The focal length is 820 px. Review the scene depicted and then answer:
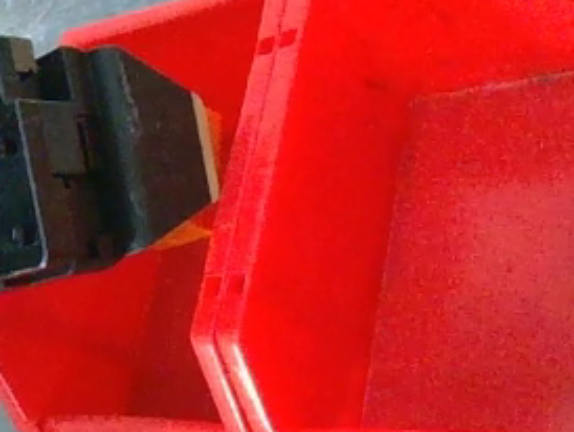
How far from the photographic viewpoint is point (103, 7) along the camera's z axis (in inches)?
20.24

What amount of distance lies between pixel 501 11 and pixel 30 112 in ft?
0.534

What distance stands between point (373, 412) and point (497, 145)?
0.111 m

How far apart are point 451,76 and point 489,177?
45 millimetres

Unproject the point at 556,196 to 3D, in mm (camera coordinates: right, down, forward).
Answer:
(95, -7, 289)

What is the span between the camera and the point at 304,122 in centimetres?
28.2

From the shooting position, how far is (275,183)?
26.5 centimetres

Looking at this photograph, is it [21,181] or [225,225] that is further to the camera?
[225,225]

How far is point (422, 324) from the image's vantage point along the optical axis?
296mm

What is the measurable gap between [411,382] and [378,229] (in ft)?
0.206

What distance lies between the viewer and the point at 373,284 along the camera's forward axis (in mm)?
310

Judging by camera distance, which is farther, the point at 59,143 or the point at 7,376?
the point at 7,376

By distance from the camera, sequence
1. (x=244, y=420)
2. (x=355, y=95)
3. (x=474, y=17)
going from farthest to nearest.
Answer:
(x=355, y=95)
(x=474, y=17)
(x=244, y=420)

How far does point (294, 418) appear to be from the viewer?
0.259m

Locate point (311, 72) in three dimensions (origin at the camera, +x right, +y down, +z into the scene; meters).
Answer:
(0.009, -0.048, 0.287)

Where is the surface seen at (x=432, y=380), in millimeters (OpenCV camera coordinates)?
(52, 58, 284)

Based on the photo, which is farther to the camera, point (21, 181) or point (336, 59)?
point (336, 59)

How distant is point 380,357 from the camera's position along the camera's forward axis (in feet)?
0.980

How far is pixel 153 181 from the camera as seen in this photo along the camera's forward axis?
0.245m

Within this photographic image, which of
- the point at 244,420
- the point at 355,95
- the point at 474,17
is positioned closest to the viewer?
the point at 244,420

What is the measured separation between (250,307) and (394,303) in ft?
0.258

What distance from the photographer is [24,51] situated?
0.221 meters

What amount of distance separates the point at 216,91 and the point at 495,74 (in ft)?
0.381
